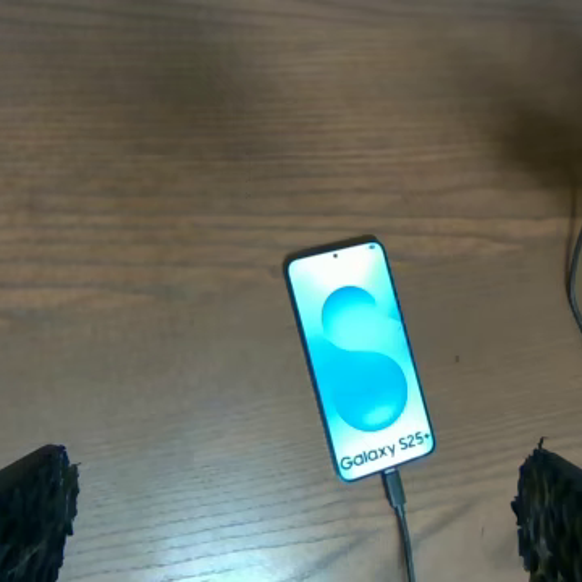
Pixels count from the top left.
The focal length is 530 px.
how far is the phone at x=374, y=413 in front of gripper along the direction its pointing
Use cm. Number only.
22.0
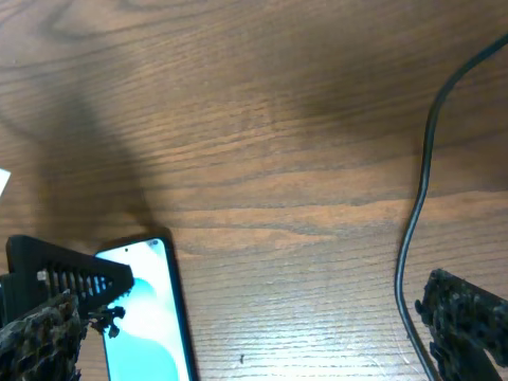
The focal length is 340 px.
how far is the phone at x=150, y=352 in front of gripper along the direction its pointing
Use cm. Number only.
11.3
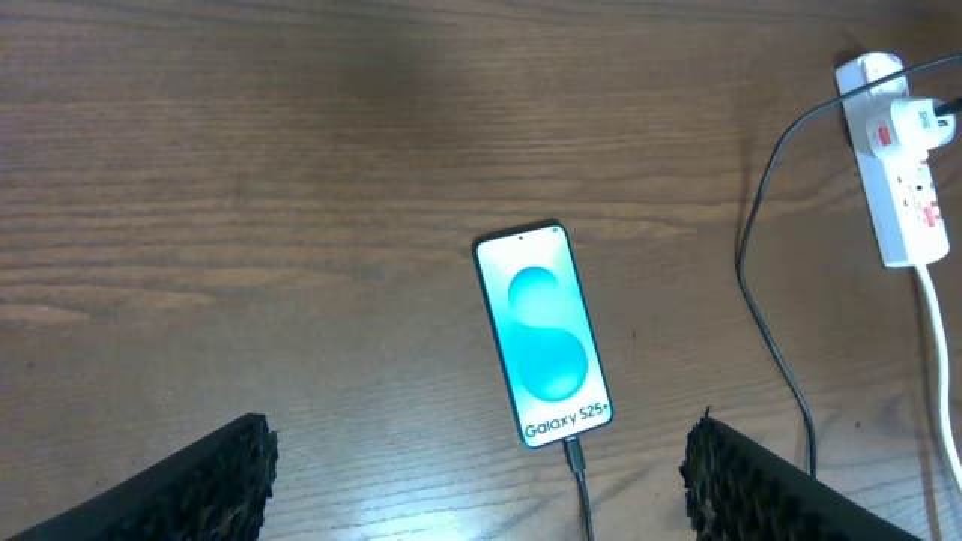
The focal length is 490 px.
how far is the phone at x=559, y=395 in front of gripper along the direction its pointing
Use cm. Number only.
21.6
